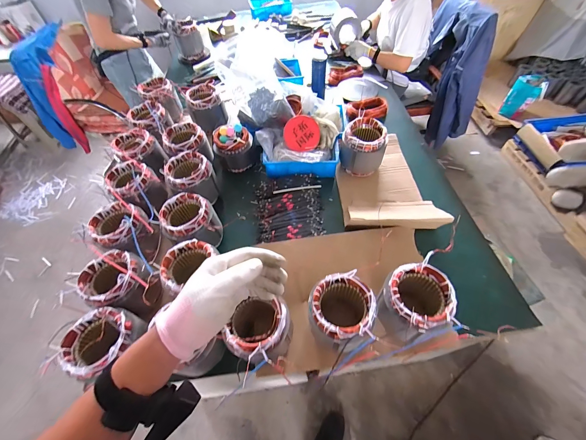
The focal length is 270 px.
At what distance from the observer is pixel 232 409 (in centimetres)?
130.2

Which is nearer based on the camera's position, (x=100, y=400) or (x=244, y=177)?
(x=100, y=400)

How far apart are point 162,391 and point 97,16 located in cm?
173.2

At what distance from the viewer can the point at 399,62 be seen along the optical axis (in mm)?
1600

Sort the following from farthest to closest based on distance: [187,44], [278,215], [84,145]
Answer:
[84,145] > [187,44] > [278,215]

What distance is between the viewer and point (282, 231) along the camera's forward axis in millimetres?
879

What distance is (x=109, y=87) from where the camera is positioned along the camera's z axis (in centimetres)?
187.7

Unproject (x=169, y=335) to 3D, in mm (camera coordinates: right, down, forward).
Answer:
(-129, 121, 282)

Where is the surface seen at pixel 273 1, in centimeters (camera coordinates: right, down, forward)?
(-15.5, -170.7, 211.0)

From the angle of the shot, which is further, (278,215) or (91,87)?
(91,87)

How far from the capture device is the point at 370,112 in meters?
1.286

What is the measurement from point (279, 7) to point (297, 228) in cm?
205.4

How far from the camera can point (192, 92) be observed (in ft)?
3.931

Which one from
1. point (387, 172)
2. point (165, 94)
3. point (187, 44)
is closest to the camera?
point (387, 172)

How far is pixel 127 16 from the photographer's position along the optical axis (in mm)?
1403

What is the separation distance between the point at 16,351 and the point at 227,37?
2.262m

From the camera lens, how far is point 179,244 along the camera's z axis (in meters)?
0.733

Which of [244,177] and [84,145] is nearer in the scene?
[244,177]

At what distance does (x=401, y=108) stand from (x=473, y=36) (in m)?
0.756

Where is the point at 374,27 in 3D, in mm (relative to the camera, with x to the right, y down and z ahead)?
(542, -1272, 1787)

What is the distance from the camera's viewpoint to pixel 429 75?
2048 millimetres

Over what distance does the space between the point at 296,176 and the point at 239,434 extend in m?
1.224

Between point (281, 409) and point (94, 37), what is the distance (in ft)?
6.833
